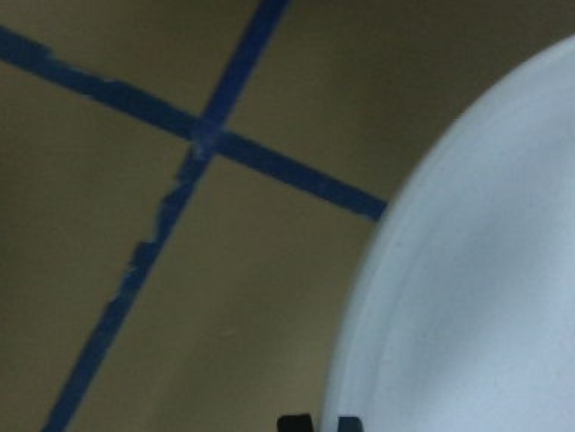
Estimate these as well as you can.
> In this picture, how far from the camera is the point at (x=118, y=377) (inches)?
10.7
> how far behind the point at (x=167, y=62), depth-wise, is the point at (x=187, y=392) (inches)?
2.1
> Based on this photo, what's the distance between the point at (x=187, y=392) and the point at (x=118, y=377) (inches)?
1.2
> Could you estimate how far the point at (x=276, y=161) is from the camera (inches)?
10.4
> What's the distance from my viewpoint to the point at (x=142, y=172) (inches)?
9.7
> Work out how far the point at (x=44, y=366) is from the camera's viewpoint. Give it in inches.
10.2
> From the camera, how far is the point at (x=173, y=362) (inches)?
11.0
